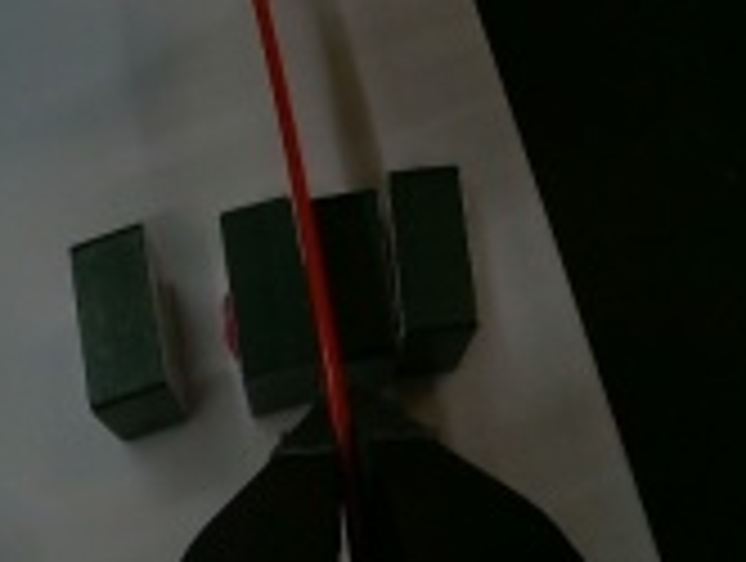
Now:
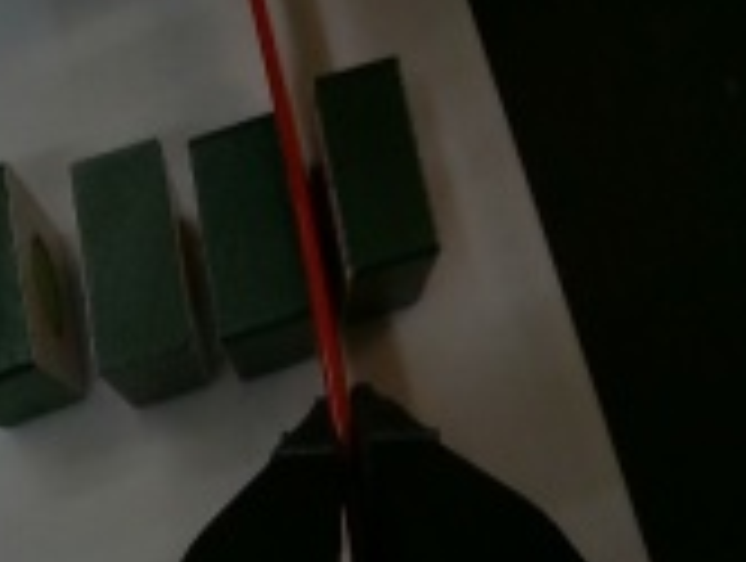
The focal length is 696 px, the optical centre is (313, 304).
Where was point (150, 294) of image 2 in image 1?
[261, 330]
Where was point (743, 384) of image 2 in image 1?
[744, 426]
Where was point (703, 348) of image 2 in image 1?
[710, 394]
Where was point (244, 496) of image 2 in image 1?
on the gripper
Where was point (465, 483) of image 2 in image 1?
on the gripper
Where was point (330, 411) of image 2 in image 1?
on the gripper
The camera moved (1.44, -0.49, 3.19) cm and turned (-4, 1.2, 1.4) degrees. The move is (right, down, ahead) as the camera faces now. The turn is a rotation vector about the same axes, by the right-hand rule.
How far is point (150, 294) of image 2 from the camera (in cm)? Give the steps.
Match in image 1: (261, 330)
Lens distortion: small
With the camera's turn undone = (261, 330) rotated by (4, -1.2, -1.4) degrees = (246, 283)
Parallax in x = 246 − 150 = 96 px
Pixels from centre = 246 − 313 = -67 px
Depth = (focal length × move right − pixels from centre × move ahead) ÷ parallax = (696 × 1.44 − (-67) × 3.19) ÷ 96 = (1002.24 − (-213.73)) ÷ 96 = 1215.97 ÷ 96 = 12.7 cm
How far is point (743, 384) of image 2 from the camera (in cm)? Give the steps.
Match in image 1: (744, 426)
Lens distortion: small, but non-square pixels can throw off triangulation
Estimated depth ≈ 15.8 cm
